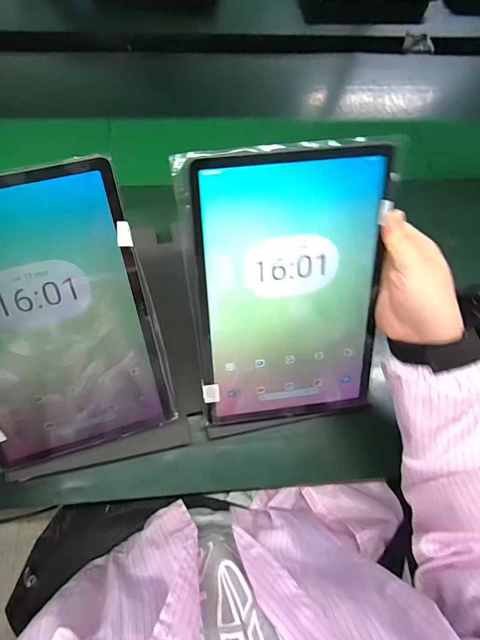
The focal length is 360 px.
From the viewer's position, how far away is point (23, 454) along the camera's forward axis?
33.9 centimetres

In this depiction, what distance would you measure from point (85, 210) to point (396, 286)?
0.261 meters

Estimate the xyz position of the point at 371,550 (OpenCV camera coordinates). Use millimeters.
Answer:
(146, 259, 471)

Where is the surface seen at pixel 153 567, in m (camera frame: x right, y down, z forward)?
(-0.082, 0.222, 0.352)

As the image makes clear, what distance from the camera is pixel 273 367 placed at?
0.363 m

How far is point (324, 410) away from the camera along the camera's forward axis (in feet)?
1.354

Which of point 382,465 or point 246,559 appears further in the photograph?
point 382,465

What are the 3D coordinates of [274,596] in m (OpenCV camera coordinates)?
(0.021, 0.188, 0.279)

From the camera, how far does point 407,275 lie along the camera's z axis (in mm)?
311

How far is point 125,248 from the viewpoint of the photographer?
0.284 m

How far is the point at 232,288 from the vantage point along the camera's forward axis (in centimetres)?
31.5

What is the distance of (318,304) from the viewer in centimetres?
34.0

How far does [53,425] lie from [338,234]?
313mm

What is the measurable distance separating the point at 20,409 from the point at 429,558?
389 millimetres

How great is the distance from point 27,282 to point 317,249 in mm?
241

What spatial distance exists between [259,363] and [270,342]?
2.4 centimetres

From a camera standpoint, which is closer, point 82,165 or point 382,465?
point 82,165

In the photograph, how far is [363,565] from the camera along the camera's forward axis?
361 millimetres

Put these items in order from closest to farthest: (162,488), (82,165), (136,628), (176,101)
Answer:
1. (82,165)
2. (136,628)
3. (162,488)
4. (176,101)

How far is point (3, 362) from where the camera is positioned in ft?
0.945

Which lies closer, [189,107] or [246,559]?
[246,559]

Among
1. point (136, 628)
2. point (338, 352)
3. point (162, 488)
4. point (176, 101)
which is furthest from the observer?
point (176, 101)

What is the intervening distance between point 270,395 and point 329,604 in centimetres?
15.7
